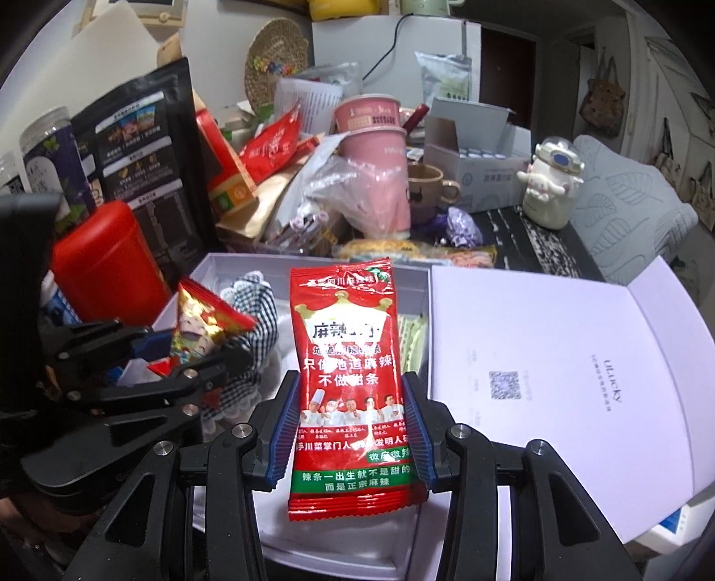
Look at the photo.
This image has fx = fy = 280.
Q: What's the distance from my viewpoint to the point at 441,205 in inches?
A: 14.5
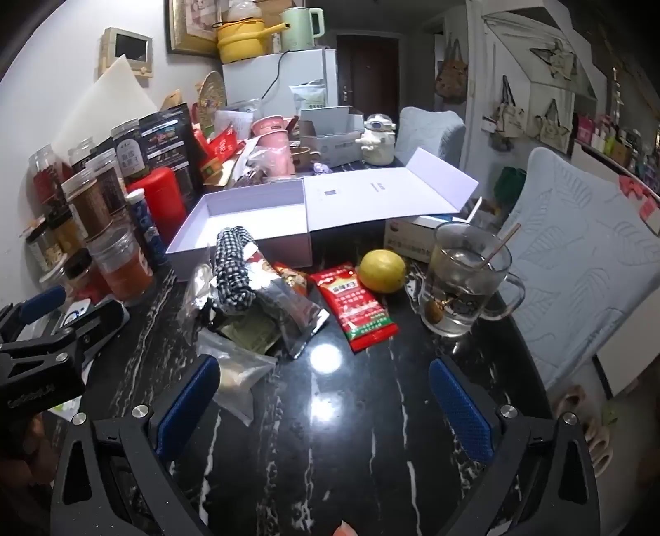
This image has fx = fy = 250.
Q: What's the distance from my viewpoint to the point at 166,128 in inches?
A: 15.1
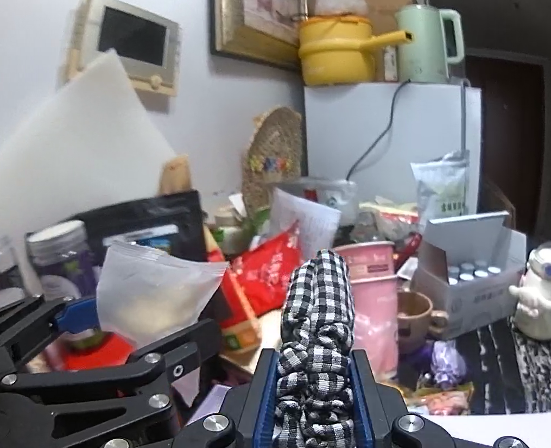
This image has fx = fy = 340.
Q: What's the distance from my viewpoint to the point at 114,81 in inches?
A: 17.8
